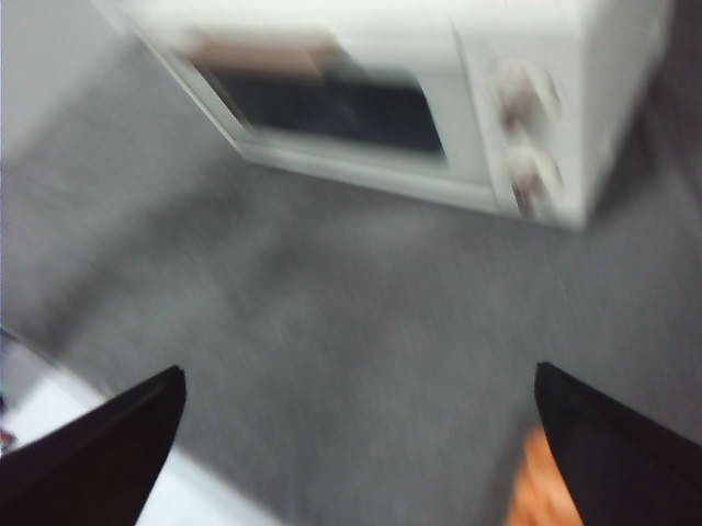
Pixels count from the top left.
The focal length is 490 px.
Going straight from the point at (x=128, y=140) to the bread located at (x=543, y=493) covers 64.8 cm.
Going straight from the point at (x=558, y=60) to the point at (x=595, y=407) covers 20.0 cm.
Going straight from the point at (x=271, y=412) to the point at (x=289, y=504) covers 7.0 cm.
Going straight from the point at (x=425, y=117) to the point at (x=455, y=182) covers 7.3 cm.
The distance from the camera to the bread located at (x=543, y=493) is 29.5 cm.
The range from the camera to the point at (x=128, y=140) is 67.9 cm.
